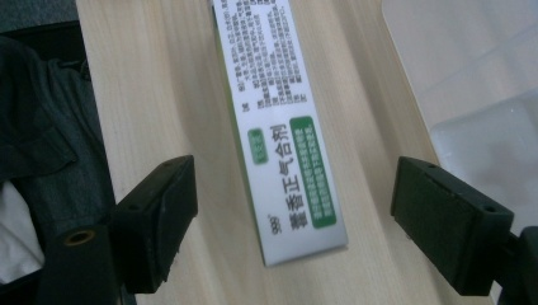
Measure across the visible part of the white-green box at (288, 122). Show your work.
True size ≈ 2.5 cm
Endpoints: (239, 133), (316, 116)
Size in the image = √((316 - 239)² + (133 - 116)²) = 79 px
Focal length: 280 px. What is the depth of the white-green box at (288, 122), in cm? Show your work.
Depth = focal length × true size / size in the image = 280 × 2.5 / 79 = 8.9 cm
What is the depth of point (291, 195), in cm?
8.4
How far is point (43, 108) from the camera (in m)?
0.26
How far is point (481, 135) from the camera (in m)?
0.13
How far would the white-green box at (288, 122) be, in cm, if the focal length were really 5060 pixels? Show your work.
Depth = focal length × true size / size in the image = 5060 × 2.5 / 79 = 160.1 cm
